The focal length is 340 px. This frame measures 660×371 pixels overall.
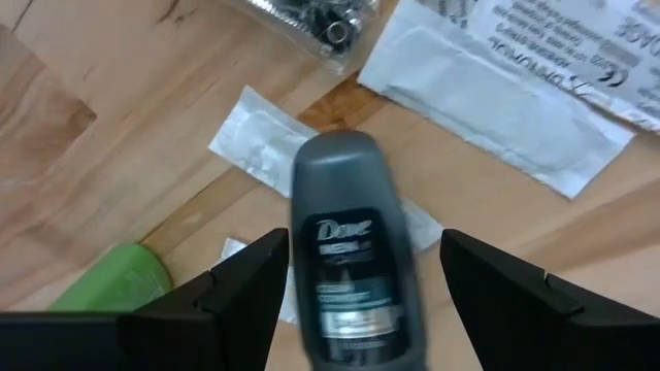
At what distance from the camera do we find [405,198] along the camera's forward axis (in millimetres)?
128

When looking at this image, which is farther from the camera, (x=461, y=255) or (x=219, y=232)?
(x=219, y=232)

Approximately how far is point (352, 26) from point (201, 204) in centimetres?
8.8

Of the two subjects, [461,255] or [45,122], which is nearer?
[461,255]

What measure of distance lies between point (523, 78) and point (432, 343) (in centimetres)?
12.6

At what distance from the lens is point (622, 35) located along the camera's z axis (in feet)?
0.325

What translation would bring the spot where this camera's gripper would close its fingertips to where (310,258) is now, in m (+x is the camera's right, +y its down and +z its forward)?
(-0.018, 0.005, 0.006)

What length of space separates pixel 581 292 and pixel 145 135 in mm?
138

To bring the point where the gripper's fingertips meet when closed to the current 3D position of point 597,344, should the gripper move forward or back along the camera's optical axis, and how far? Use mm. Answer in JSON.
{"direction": "back", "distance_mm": 60}

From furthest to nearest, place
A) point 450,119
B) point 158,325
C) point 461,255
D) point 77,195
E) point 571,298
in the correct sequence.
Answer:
point 77,195
point 450,119
point 461,255
point 571,298
point 158,325

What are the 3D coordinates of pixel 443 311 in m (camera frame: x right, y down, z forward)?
(0.051, 0.057, 0.154)

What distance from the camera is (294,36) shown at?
0.104 m

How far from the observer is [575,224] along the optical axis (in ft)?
0.424

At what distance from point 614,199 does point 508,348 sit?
3.62 inches

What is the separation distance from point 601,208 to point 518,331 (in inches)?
3.57

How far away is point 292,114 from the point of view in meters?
0.117

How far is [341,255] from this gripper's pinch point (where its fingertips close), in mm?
8

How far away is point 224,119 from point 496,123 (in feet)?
0.309

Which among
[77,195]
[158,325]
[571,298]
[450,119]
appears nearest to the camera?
[158,325]

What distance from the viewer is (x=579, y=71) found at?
104mm

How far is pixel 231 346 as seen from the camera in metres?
0.062

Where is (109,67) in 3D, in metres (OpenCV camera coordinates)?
(-0.076, -0.041, 0.113)

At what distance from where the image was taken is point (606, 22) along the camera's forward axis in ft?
0.321

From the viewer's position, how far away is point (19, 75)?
4.57 inches

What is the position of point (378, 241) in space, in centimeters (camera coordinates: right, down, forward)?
(1.6, 1.8, 11.3)

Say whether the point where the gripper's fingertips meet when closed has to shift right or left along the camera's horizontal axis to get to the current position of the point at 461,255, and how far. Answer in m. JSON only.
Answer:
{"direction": "right", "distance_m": 0.024}

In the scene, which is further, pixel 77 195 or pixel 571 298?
pixel 77 195
